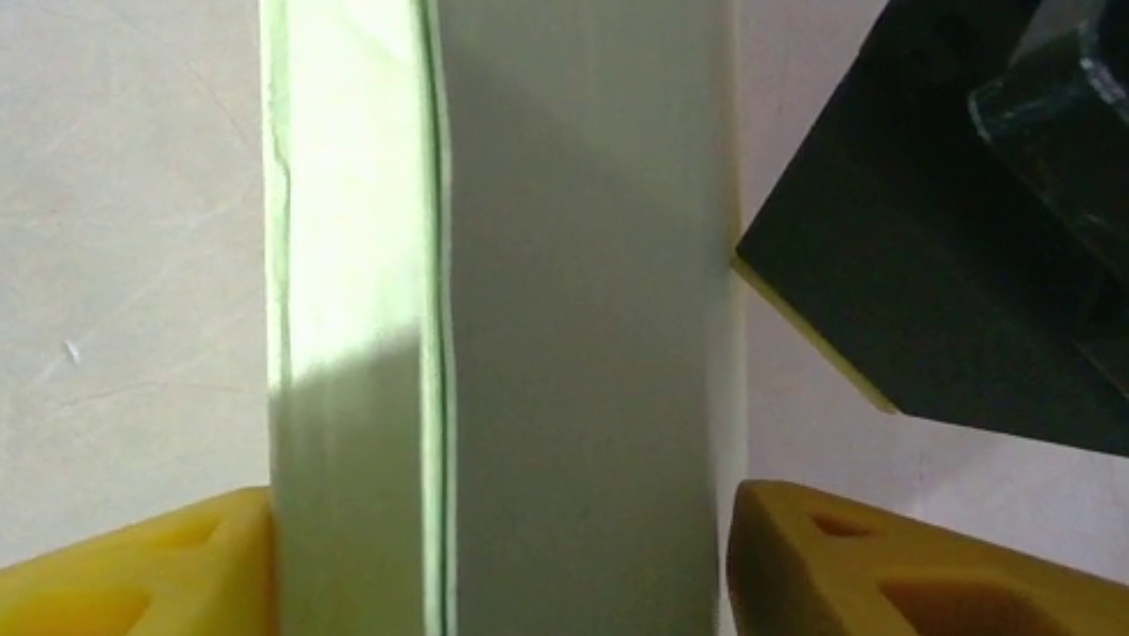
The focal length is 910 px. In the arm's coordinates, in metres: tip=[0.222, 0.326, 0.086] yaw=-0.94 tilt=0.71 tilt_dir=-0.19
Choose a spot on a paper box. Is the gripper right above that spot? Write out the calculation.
Paper box: at (558, 102)
Where the gripper would land: (515, 538)
Gap right in the image ≈ -0.003 m
Gap up in the image ≈ 0.043 m
Image right, in the arm's axes = (cos(yaw), sin(yaw)) = (cos(-0.94), sin(-0.94)) = (0.590, -0.808)
Image up, in the arm's axes = (-sin(yaw), cos(yaw)) = (0.808, 0.590)
Move = gap right × image right + gap up × image up = -0.003 × (0.590, -0.808) + 0.043 × (0.808, 0.590) = (0.033, 0.028) m
Target = tip + move = (0.222, 0.326) + (0.033, 0.028) = (0.255, 0.354) m
Length of the move = √(0.033² + 0.028²) = 0.043 m
Lined up (within 0.02 m)? 0.043 ≥ 0.02, so no
